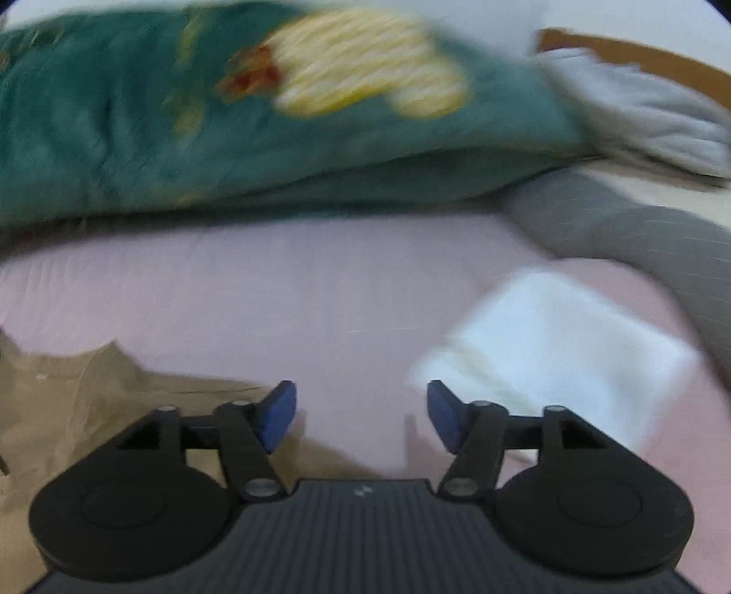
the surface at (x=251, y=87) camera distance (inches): 10.8
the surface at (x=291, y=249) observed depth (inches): 13.6
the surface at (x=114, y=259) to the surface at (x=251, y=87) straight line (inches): 9.1
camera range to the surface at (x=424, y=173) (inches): 16.5
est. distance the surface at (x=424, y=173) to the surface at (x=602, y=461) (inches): 16.5
